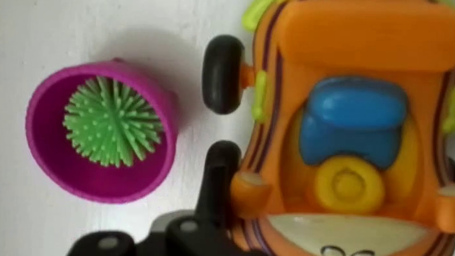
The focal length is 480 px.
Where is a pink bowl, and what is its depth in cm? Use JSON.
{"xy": [94, 182], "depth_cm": 19.7}
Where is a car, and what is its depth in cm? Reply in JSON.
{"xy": [368, 75], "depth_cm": 12.9}
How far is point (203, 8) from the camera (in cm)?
19.2
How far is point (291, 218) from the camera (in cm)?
13.3
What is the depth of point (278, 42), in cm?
12.6
